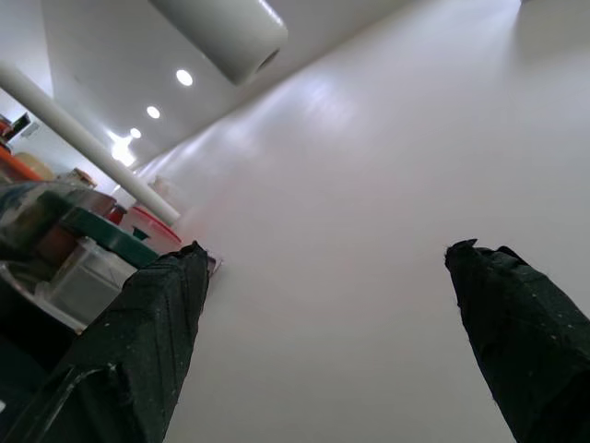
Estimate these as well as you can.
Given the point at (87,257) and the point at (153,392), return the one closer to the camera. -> The nearer one is the point at (153,392).
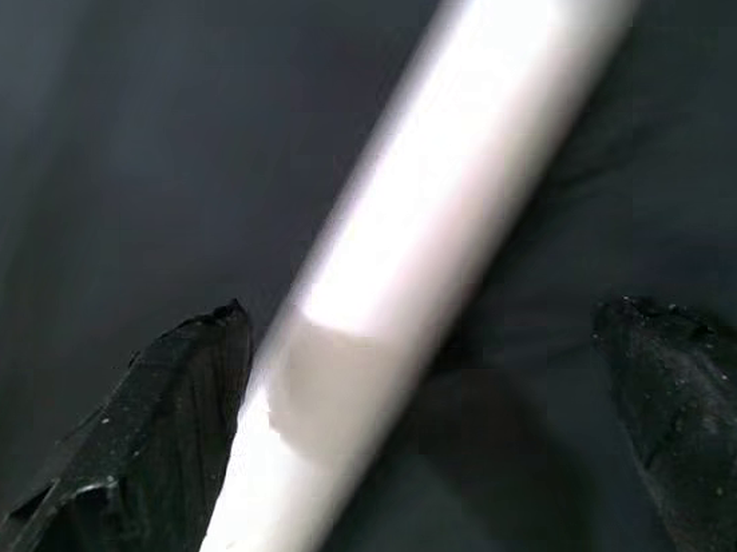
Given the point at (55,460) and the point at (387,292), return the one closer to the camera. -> The nearer one is the point at (55,460).
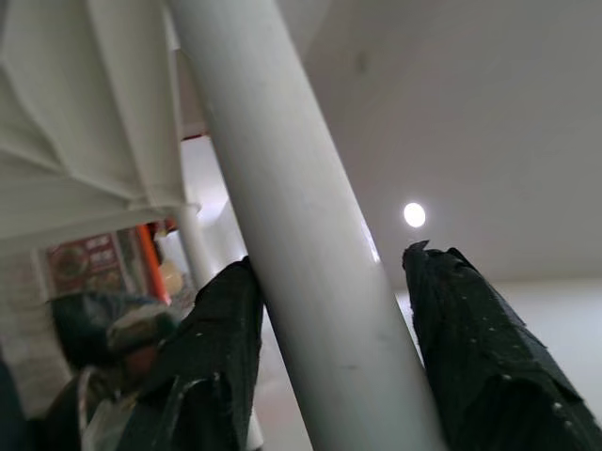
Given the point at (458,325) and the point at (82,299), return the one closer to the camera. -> The nearer one is the point at (458,325).
